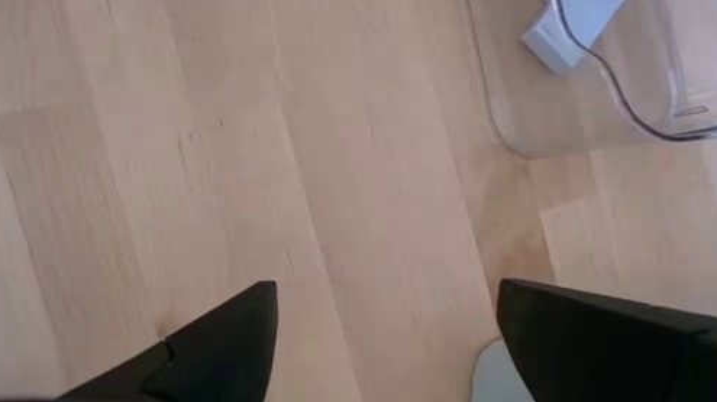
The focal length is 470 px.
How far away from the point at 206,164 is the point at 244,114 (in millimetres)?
34

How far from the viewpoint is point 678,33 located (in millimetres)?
341

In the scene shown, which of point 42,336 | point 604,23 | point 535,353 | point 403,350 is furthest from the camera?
point 604,23

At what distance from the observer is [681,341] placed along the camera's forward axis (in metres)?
0.063

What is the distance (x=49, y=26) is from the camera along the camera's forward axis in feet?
0.784

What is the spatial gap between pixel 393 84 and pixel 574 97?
4.94 inches

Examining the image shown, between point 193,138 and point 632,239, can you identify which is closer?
point 193,138

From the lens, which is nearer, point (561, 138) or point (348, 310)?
point (348, 310)

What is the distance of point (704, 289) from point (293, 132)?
0.999ft

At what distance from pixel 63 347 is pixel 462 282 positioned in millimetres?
220

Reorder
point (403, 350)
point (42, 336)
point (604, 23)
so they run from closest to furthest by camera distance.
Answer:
point (42, 336) → point (403, 350) → point (604, 23)

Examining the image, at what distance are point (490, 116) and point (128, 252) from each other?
0.224 meters

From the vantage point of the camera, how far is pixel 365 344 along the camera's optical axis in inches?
10.48

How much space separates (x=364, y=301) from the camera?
268 millimetres

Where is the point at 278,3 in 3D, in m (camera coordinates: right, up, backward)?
(-0.045, 0.111, -0.270)

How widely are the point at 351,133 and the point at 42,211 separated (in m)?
0.166

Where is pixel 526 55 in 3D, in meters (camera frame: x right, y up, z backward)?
(0.108, 0.093, -0.308)

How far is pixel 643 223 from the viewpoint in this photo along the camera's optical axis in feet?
1.053

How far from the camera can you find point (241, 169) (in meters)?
0.257

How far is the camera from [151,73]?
0.818 feet

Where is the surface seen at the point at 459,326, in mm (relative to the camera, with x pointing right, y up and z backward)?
(61, -76, -282)

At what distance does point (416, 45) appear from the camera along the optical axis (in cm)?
28.9

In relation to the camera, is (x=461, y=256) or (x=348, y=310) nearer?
(x=348, y=310)
